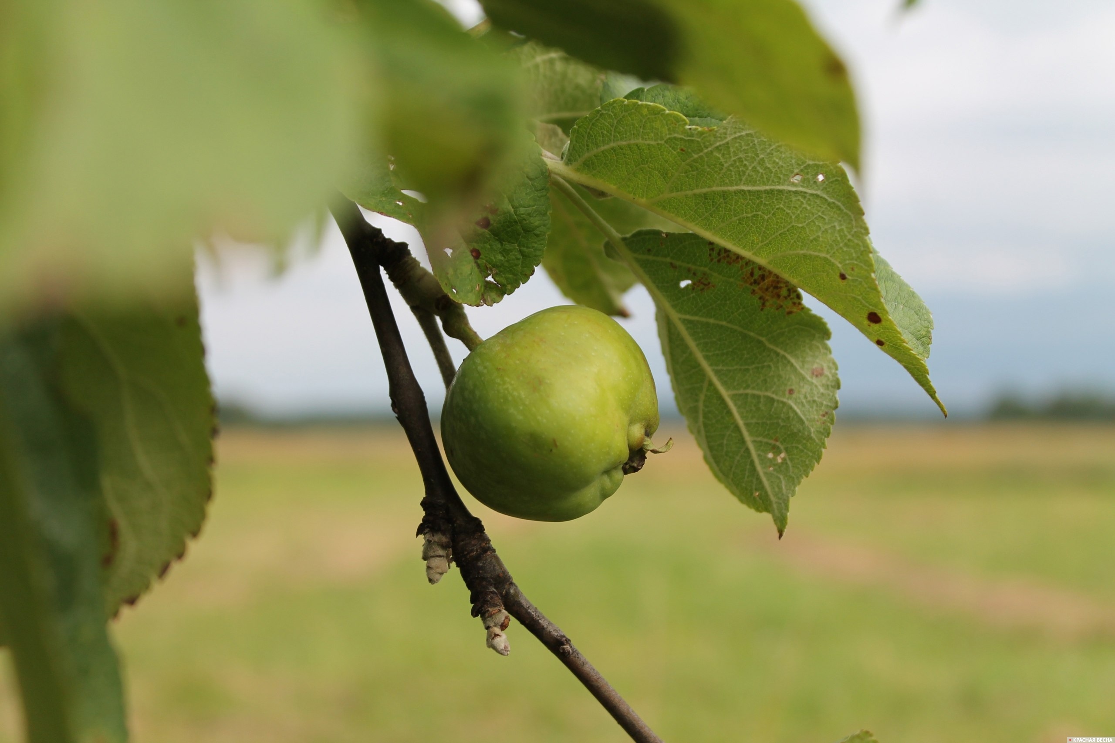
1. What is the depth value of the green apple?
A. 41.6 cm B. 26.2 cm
B. 26.2 cm
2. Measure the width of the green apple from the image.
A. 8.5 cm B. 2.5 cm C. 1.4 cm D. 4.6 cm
D. 4.6 cm
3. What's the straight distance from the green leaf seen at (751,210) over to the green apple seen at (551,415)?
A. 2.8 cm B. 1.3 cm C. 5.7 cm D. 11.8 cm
C. 5.7 cm
